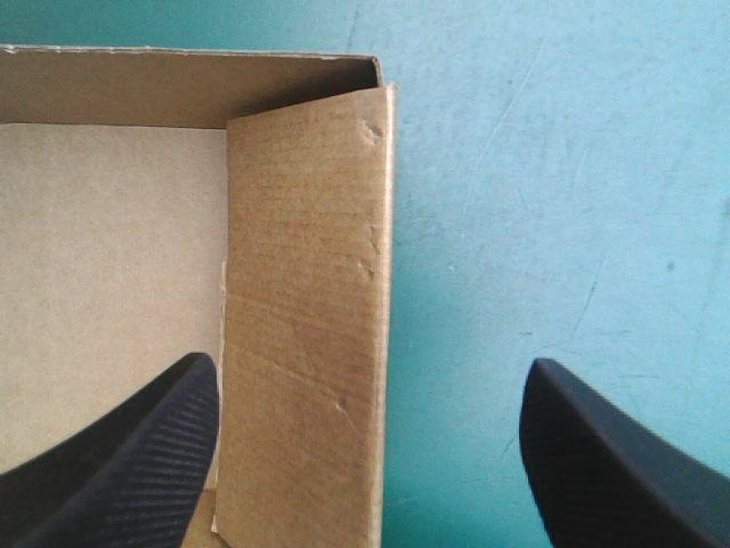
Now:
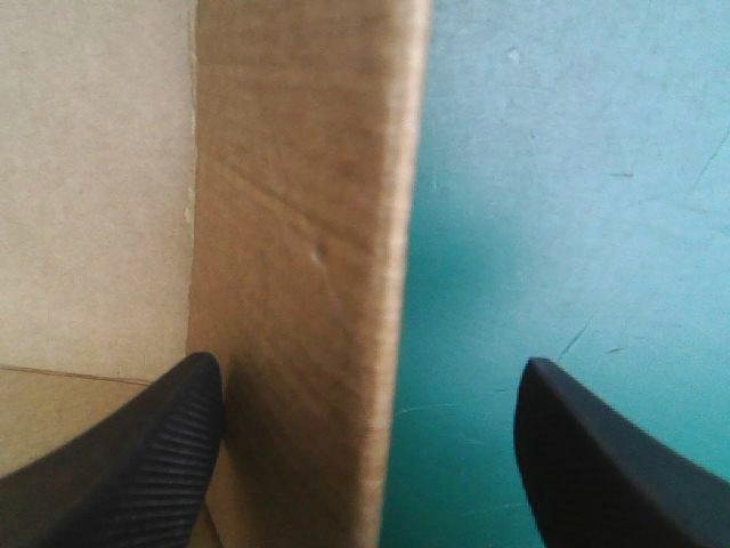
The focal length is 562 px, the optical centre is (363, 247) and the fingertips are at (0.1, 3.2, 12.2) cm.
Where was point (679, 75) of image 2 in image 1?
[551, 273]
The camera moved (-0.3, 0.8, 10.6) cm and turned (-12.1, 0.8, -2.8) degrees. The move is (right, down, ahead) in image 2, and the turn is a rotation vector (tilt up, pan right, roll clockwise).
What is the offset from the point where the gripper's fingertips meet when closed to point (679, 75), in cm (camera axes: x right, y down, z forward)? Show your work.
Match in image 1: (551, 273)
Lens distortion: small
Without the rotation = (551, 273) rotated by (12.1, -0.8, 2.8) degrees = (546, 163)
Disparity in x = 546 - 679 = -133 px
Pixels from centre = 546 - 363 = 183 px
Depth = (focal length · move right - pixels from centre · move ahead) / disparity = (562 · (-0.3) - 183 · 10.6) / (-133) = (-168.6 - 1939.8) / (-133) = -2108.4 / (-133) = 15.9 cm
Right of the camera ≈ 8.8 cm
Down from the camera ≈ -4.8 cm
Offset = (right, down, depth) - fingertips = (8.8, -4.8, 15.9) - (0.1, 3.2, 12.2) = (8.7, -8.0, 3.7) cm
Between the fingers? no
